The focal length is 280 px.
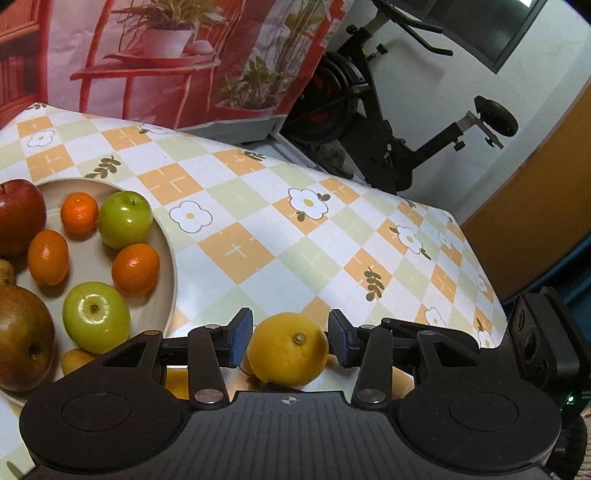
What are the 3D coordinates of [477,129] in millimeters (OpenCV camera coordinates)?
(915, -587, 1027)

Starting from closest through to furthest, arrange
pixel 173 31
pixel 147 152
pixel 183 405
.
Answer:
pixel 183 405
pixel 147 152
pixel 173 31

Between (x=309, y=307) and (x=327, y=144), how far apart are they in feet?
3.97

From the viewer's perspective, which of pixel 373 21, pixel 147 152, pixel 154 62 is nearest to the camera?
pixel 147 152

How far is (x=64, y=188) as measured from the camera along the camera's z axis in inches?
7.21

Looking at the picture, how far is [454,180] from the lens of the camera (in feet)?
4.00

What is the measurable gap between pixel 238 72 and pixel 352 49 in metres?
0.57

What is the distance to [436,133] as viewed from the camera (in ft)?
3.82

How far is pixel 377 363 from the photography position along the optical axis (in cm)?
7.6

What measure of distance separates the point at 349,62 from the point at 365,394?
1314mm

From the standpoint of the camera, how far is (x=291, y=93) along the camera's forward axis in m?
1.08

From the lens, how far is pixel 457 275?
0.41 meters

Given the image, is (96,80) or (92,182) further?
(96,80)

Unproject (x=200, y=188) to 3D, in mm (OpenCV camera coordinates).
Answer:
(-98, -67, 288)

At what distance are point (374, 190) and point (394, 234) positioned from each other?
0.10 meters

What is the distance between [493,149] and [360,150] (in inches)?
27.38

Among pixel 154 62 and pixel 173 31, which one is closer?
pixel 173 31

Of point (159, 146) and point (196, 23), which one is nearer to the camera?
point (159, 146)

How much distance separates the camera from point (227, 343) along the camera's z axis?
102mm

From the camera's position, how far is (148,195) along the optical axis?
0.25 m

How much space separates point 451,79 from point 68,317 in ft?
5.03

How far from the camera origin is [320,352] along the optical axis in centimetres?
16.1

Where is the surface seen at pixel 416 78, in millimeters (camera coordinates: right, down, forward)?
(638, -865, 1093)
